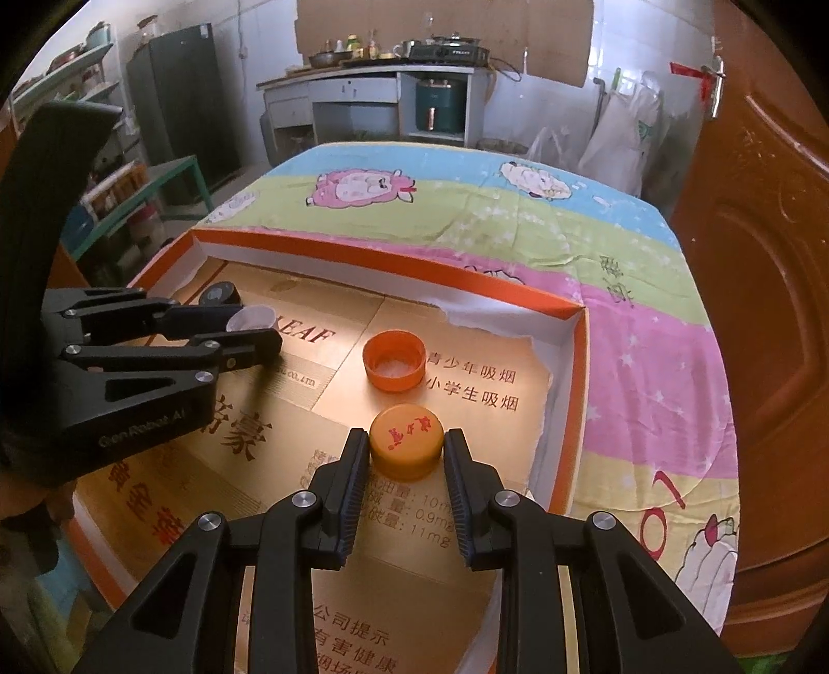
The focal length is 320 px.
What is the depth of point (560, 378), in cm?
14.3
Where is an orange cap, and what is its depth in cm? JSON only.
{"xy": [393, 365], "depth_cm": 15.9}
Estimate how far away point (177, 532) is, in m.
0.108
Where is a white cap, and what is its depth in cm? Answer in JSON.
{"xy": [251, 318], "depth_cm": 17.0}
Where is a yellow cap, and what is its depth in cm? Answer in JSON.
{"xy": [407, 457], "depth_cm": 11.5}
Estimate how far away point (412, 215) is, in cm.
25.8
